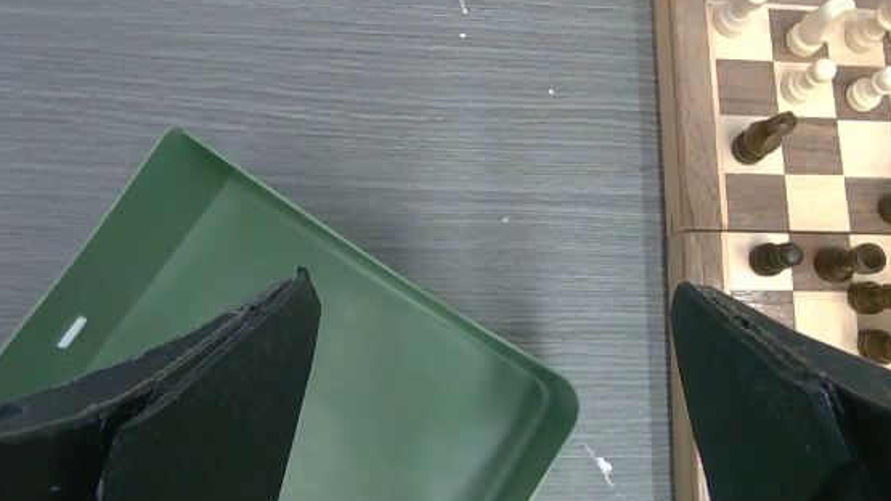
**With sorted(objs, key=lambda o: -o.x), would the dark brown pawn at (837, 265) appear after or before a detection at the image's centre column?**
before

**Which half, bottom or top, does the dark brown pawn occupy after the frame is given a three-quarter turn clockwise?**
top

